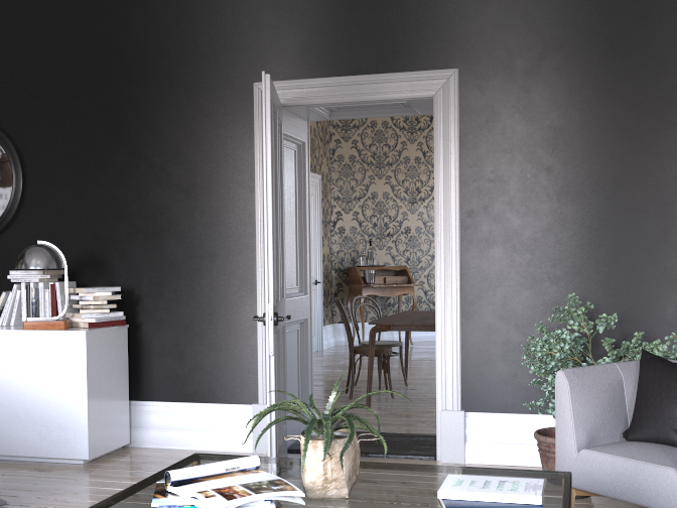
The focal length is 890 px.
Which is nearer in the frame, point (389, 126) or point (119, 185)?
point (119, 185)

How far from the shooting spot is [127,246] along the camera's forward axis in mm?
6386

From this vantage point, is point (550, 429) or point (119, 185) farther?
point (119, 185)

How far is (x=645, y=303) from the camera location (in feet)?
17.9

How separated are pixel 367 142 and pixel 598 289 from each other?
8.65 m

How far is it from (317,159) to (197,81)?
6809 mm

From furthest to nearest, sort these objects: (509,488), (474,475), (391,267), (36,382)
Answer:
(391,267)
(36,382)
(474,475)
(509,488)

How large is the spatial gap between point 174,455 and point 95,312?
111 cm

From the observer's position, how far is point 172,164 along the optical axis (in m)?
6.29

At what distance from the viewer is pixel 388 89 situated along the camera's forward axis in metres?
5.89

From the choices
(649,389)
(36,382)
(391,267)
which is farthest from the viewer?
(391,267)

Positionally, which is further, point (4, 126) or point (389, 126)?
point (389, 126)

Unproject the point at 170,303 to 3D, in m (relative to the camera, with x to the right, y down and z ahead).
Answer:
(-1.19, 0.35, 6.30)

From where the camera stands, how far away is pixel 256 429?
608 centimetres

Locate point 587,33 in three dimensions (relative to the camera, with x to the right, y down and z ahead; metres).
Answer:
(1.53, -1.35, 5.56)

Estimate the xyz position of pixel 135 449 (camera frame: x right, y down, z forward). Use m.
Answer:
(-1.44, 1.38, 6.26)

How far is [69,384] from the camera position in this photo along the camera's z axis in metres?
5.77

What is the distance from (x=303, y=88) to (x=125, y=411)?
2555mm

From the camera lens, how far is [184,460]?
3.39 metres

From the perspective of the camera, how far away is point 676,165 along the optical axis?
543 cm

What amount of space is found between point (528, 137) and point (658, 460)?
2481 mm

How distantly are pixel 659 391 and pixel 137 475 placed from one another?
10.4ft

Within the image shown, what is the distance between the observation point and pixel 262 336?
6.09 m
